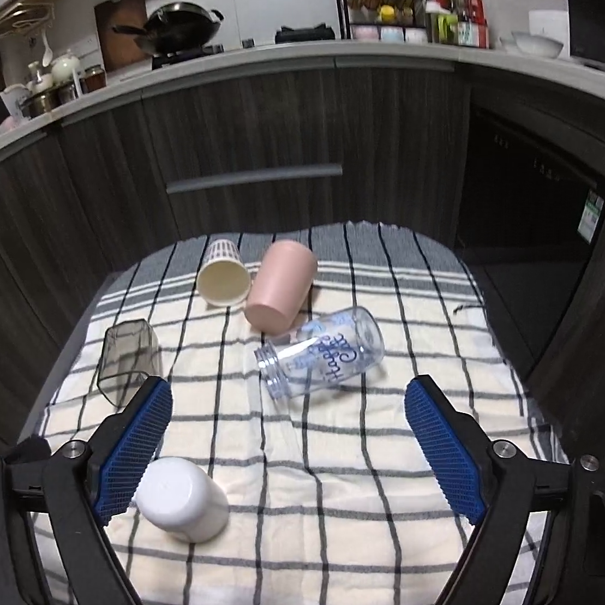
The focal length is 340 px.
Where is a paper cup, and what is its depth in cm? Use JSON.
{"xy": [223, 277], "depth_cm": 44.4}
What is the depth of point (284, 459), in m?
0.285
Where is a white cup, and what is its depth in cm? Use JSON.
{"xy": [175, 496], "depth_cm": 20.5}
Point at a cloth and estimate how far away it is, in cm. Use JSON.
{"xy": [342, 528], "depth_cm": 22.7}
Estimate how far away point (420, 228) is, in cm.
110.5
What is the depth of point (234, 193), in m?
1.067
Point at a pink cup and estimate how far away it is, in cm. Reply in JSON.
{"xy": [281, 285], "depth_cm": 39.8}
